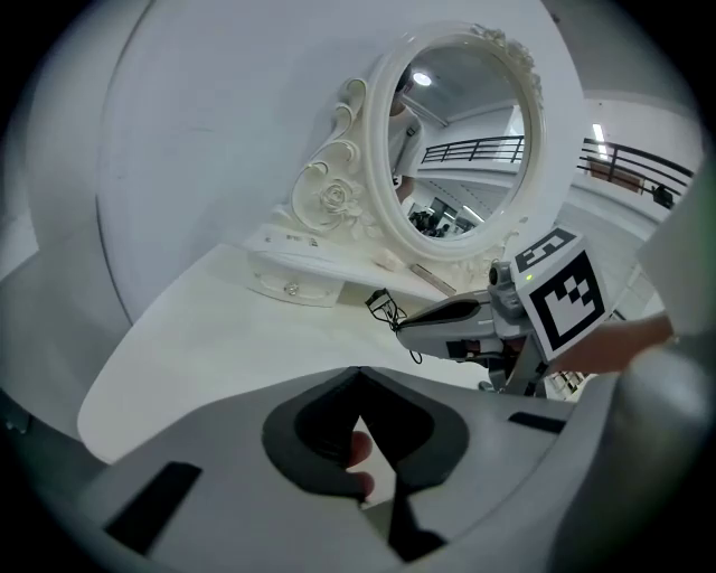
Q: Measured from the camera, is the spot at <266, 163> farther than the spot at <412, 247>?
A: No
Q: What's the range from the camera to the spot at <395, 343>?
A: 32.1 cm
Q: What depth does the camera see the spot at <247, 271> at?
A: 25.6 cm
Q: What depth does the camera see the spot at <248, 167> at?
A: 27.9 cm
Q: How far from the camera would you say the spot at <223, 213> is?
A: 31.5 cm
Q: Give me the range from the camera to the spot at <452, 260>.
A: 43.3 cm
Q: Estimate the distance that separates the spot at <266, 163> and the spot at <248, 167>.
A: 4.1 cm
